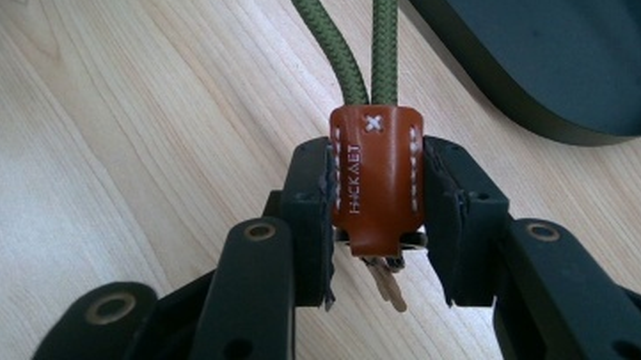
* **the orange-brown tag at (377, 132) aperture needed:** 2 centimetres
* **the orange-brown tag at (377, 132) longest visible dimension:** 4 centimetres
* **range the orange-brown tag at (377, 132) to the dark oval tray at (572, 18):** 21 centimetres
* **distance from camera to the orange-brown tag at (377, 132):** 9 centimetres
